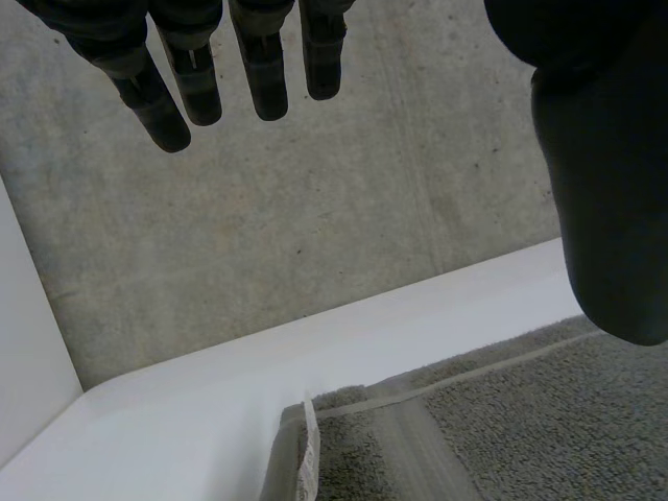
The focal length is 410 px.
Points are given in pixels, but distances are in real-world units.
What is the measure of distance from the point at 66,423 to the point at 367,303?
16.49 inches

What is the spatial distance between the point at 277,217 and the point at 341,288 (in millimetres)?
146

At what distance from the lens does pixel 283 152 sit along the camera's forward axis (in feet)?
1.98

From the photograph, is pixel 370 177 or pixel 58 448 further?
pixel 370 177

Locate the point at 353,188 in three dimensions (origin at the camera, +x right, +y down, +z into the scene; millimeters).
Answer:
(28, -100, 623)

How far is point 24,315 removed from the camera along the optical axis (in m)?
0.52

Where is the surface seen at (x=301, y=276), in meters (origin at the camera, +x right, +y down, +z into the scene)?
(-0.051, 0.034, 0.623)

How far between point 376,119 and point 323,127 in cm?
8.2

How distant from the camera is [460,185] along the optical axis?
646 millimetres

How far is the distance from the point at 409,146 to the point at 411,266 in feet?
0.61

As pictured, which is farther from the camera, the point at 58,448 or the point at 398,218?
the point at 398,218

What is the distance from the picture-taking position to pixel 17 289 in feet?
1.69

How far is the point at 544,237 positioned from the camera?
0.67 metres

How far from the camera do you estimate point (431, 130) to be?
63.2 centimetres

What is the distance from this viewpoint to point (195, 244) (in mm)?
597

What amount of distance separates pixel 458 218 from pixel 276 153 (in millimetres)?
301

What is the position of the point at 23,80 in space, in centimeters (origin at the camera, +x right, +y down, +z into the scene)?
(-41.7, -23.2, 54.5)

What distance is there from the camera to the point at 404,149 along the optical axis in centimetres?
62.9

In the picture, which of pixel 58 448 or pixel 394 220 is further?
pixel 394 220

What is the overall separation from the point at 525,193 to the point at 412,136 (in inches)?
8.27

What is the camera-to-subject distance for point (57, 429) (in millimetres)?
482
